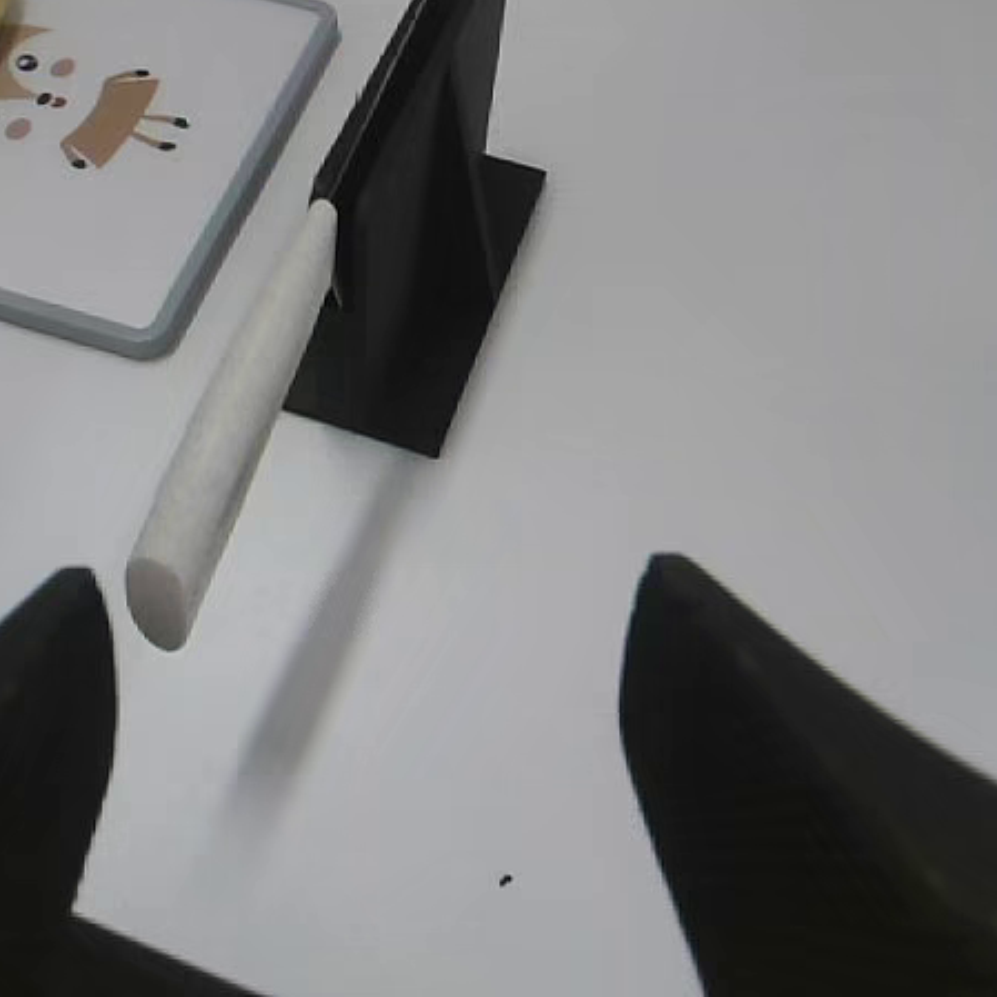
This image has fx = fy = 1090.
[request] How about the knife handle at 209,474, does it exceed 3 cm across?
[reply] No.
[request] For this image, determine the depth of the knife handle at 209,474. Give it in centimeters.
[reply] 25.8 cm.
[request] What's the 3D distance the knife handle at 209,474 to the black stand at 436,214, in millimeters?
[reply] 177 mm.
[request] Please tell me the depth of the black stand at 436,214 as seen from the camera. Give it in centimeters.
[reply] 39.8 cm.
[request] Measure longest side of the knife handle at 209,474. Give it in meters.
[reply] 0.125 m.
